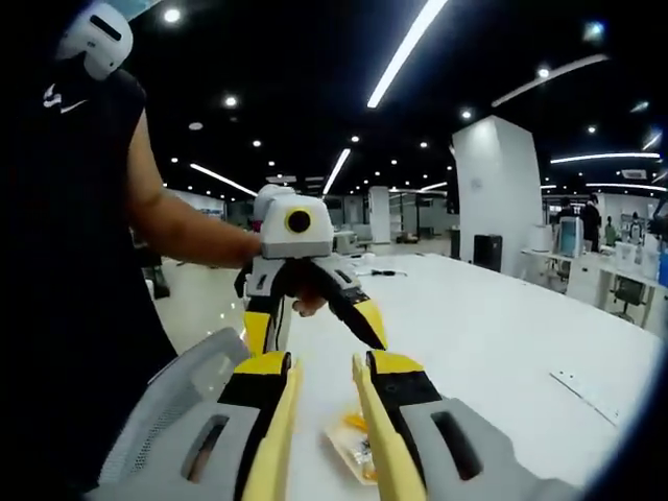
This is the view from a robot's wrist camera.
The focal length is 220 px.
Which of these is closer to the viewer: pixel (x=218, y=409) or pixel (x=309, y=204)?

pixel (x=218, y=409)

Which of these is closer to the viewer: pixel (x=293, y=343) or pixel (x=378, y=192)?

pixel (x=293, y=343)

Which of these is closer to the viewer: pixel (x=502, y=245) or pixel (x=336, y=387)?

pixel (x=336, y=387)

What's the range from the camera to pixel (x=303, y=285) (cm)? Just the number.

25.2

